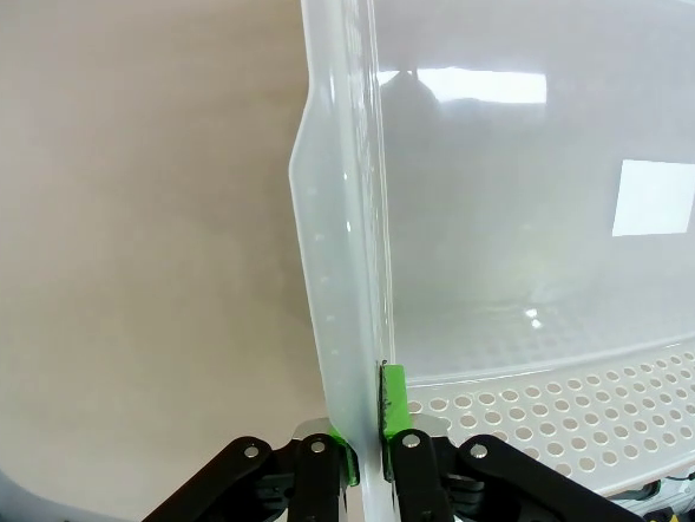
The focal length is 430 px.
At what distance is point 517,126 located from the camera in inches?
6.08

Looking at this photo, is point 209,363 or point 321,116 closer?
point 321,116

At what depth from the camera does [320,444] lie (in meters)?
0.101

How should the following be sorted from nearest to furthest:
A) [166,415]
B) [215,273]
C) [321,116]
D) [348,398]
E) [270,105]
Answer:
[321,116] < [348,398] < [270,105] < [215,273] < [166,415]

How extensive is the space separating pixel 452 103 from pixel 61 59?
0.535ft

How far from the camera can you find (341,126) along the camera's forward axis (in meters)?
0.081

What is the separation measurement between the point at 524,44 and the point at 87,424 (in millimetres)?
327

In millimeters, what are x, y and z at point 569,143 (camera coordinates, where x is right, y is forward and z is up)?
(92, 156, 49)

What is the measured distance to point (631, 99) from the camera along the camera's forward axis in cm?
14.5

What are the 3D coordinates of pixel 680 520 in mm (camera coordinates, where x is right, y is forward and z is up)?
(720, 592, -564)

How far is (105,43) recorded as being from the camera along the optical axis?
5.36 inches

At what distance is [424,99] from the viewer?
151 millimetres

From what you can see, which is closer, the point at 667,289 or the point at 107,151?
the point at 107,151

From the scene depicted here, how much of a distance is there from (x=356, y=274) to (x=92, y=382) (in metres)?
0.212

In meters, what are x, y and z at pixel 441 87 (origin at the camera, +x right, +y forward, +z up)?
(0.035, 0.149, 0.065)

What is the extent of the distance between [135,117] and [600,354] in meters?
0.256

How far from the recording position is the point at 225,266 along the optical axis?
0.594ft

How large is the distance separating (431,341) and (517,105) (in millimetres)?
114

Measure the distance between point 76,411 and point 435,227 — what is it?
0.254m

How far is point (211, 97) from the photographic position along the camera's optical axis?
0.486ft

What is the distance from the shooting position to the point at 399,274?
0.186 metres

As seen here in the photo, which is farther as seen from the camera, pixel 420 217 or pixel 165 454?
pixel 165 454

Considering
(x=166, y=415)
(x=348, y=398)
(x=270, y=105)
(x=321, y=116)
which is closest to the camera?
(x=321, y=116)
